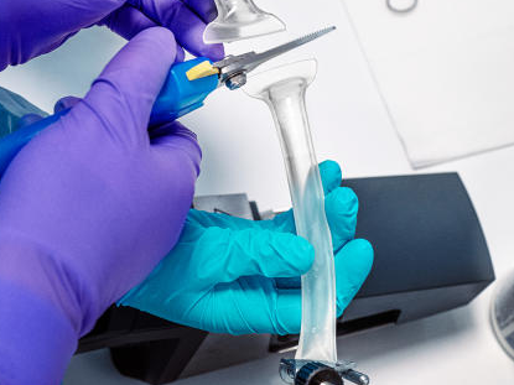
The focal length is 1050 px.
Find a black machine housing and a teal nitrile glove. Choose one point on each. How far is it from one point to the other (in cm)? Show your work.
Black machine housing: pixel (394, 285), depth ≈ 66.1 cm
Teal nitrile glove: pixel (250, 268), depth ≈ 61.6 cm
Offset across the image ≈ 9.3 cm
Depth offset = 66.1 − 61.6 = 4.5 cm
Distance = √(offset across the image² + depth offset²) = √(9.3² + 4.5²) = 10.3 cm
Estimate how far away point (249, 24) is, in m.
0.692
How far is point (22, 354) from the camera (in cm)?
52.7
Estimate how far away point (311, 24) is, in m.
0.866
